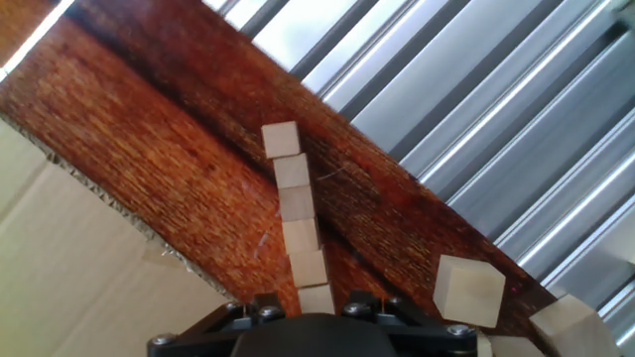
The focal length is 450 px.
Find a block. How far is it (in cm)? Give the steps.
Pixel: (470, 282)
Edges: (436, 285), (501, 297)
Apparent size = sqrt((501 - 436)^2 + (297 - 285)^2) = 66 px
Real size ≈ 3.7 cm
Depth = focal length * real size / apparent size = 450 * 3.7 / 66 = 25.2 cm
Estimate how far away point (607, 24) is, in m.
0.27
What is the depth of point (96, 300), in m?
0.28
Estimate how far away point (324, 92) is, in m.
0.28
